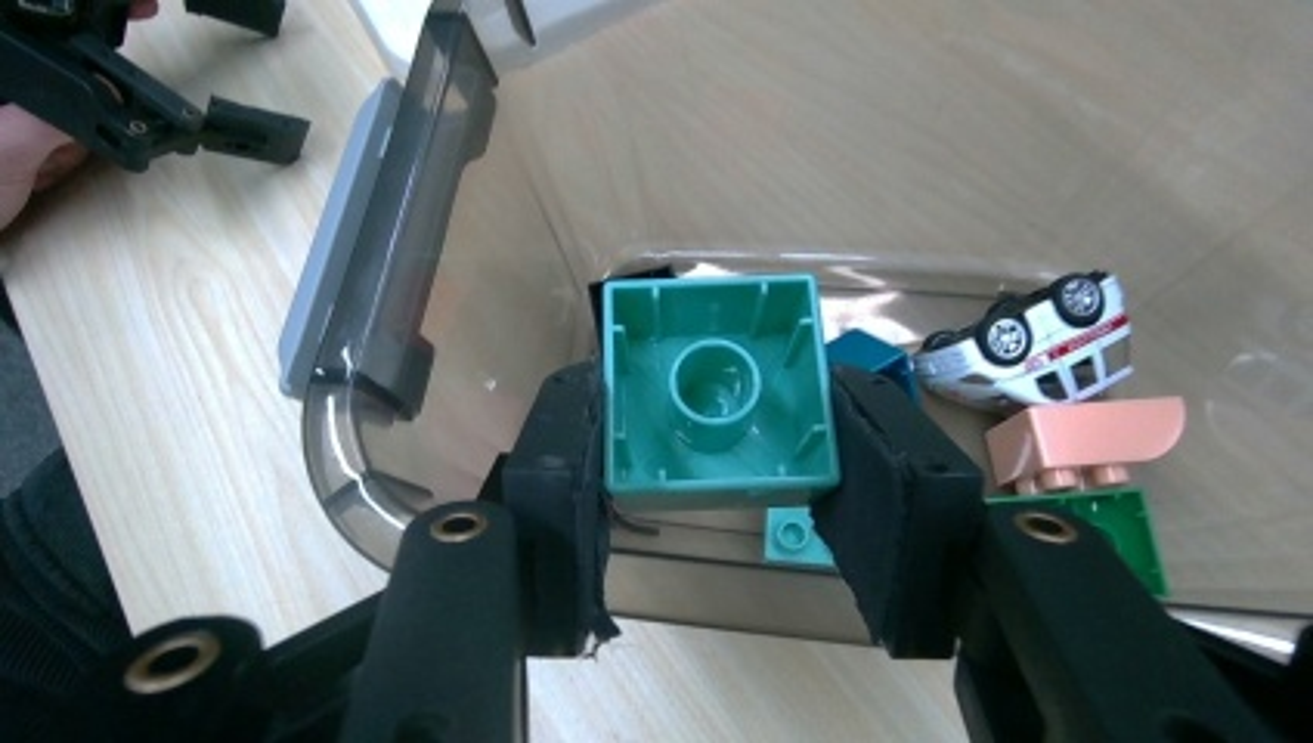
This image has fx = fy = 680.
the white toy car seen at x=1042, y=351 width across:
3.6 centimeters
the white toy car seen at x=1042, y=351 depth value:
20.6 centimeters
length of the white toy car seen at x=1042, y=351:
6.5 centimeters
